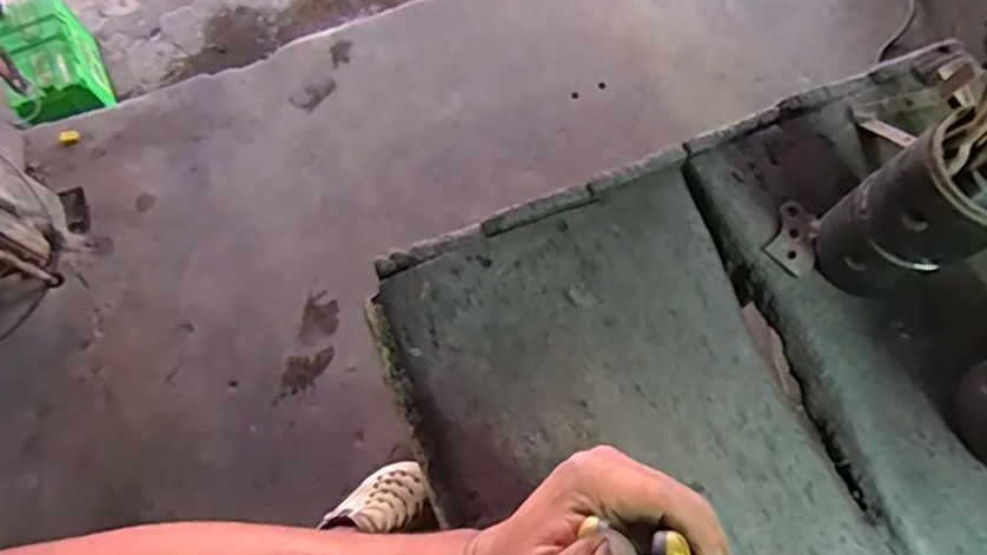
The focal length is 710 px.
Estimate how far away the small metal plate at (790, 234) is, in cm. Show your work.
Edges: (806, 211), (783, 269)
Real span ~ 5.1 cm
Apparent span = sqrt((806 - 783)**2 + (269 - 211)**2) = 62 px
Depth = focal length * real span / apparent span = 710 * 5.1 / 62 = 58.4 cm
